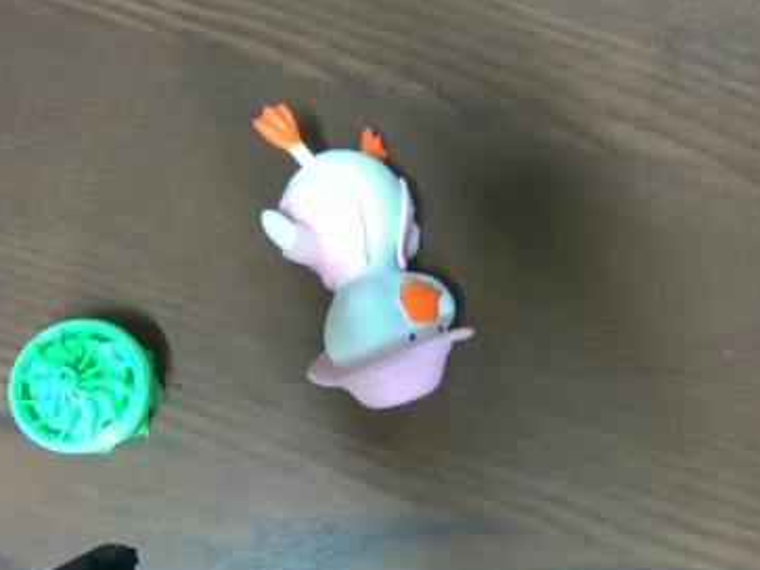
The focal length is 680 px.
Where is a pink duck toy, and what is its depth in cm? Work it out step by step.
Position in the image: (340, 227)
Edge pixels: (328, 152), (404, 401)
Size in pixels = sqrt((404 - 328)^2 + (401 - 152)^2) = 260 px
Actual size ≈ 10.1 cm
Distance from the camera = focal length * actual size / size in pixels = 680 * 10.1 / 260 = 26.4 cm
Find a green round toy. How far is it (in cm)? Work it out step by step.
Position in the image: (84, 390)
Edge pixels: (63, 321), (101, 452)
Size in pixels = sqrt((101 - 63)^2 + (452 - 321)^2) = 136 px
Actual size ≈ 5.3 cm
Distance from the camera = focal length * actual size / size in pixels = 680 * 5.3 / 136 = 26.5 cm
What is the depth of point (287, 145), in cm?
27.1
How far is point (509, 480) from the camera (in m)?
0.29
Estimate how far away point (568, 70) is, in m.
0.34
